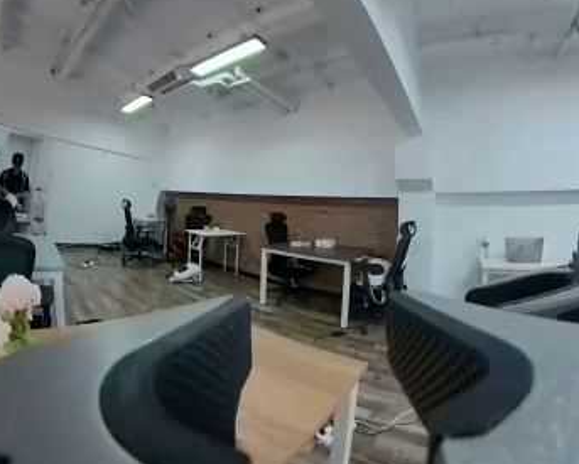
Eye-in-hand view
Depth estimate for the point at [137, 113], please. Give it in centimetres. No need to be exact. 522 cm
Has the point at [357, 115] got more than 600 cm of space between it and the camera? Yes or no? no
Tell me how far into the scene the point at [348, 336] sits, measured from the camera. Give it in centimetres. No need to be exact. 247 cm
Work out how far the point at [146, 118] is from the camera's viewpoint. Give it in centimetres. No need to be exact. 541 cm
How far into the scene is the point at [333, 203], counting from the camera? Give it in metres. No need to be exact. 3.48 m
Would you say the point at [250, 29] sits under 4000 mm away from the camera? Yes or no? yes
